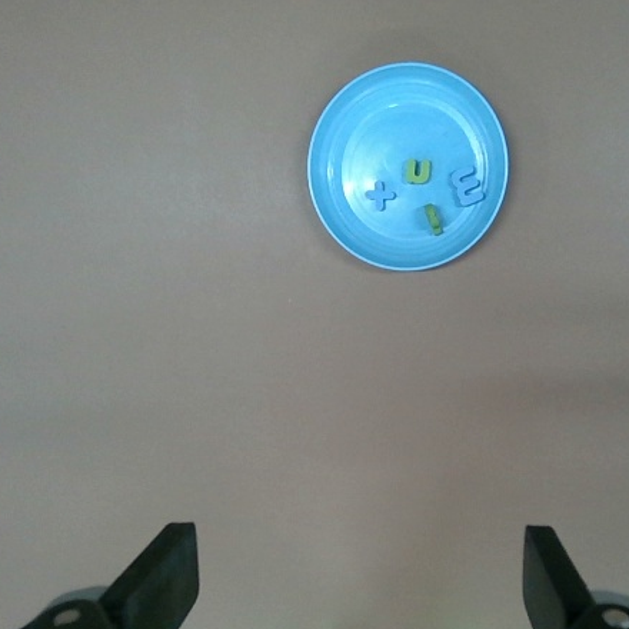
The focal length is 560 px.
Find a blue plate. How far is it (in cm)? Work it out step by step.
Pixel: (408, 156)
Edges: (408, 63), (408, 269)
Size in the image = 269 - 63 = 206 px
Physical size: about 19.7 cm
Depth = focal length * physical size / size in the image = 560 * 19.7 / 206 = 53.6 cm
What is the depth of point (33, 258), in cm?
61.2
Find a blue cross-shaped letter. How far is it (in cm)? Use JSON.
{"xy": [379, 195], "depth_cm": 57.0}
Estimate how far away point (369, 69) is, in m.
0.557
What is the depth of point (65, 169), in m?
0.591
